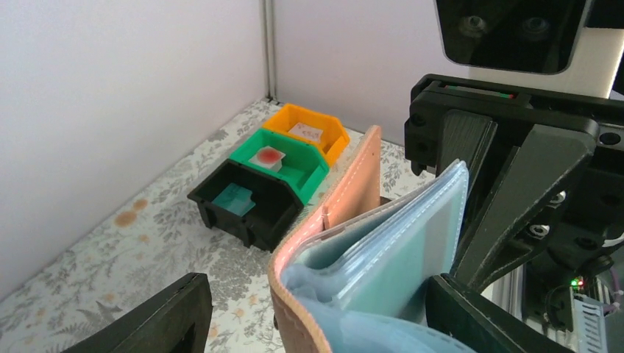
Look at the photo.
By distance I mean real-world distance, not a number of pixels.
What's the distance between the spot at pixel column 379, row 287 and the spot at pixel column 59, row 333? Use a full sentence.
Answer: The estimated distance from the spot at pixel column 59, row 333 to the spot at pixel column 379, row 287 is 602mm.
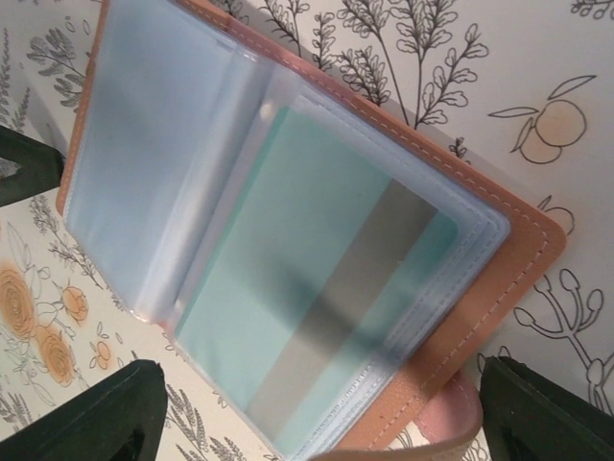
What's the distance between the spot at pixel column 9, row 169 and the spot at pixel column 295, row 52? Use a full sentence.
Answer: The estimated distance from the spot at pixel column 295, row 52 to the spot at pixel column 9, row 169 is 166mm.
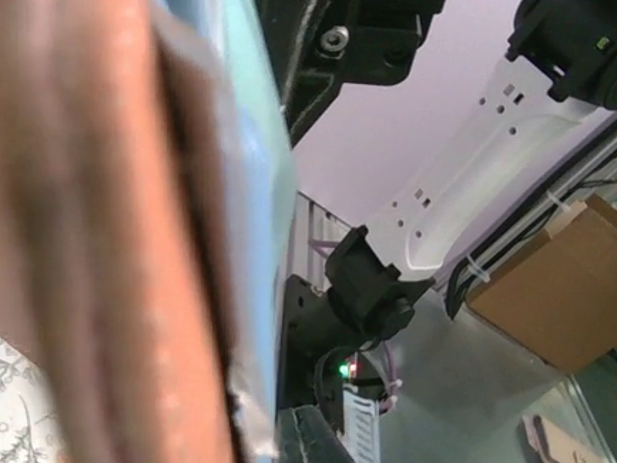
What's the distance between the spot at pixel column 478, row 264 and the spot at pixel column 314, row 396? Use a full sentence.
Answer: The estimated distance from the spot at pixel column 314, row 396 to the spot at pixel column 478, row 264 is 439mm.
